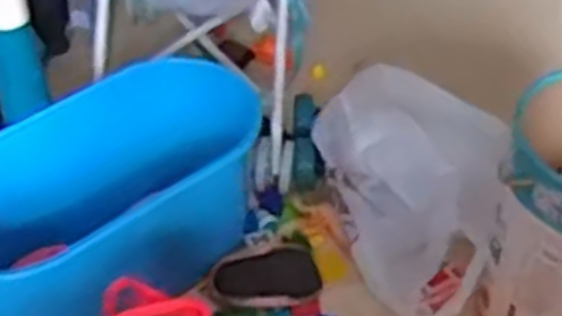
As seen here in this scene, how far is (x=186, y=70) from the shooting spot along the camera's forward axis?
3.726 ft

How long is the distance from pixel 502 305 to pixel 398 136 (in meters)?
0.235

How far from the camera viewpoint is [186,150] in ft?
3.843

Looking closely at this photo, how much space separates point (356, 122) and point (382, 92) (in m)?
0.051

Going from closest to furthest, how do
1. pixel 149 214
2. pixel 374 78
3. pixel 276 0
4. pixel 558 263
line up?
pixel 558 263, pixel 149 214, pixel 374 78, pixel 276 0

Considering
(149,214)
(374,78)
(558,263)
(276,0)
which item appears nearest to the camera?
(558,263)

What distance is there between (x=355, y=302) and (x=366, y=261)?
0.053 m

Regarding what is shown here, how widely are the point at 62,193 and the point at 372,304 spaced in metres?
0.388

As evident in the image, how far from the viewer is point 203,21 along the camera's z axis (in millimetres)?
1338

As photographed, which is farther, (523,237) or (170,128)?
(170,128)

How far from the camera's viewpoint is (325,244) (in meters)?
1.160

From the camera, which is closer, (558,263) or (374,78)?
(558,263)

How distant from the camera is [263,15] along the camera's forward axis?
129.1cm

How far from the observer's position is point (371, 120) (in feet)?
3.700

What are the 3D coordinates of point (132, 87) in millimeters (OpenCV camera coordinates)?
(-174, -83, 1135)

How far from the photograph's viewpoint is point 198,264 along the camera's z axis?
1.111 metres

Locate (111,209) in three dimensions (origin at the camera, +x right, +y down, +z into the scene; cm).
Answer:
(-20.8, 6.4, 118.6)

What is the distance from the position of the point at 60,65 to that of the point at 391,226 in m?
0.601

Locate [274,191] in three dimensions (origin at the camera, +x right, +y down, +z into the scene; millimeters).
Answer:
(-8, 44, 1217)

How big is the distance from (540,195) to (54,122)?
1.819 ft

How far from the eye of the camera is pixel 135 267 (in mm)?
1025

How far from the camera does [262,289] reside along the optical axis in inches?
44.30

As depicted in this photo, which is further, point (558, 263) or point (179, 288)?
point (179, 288)
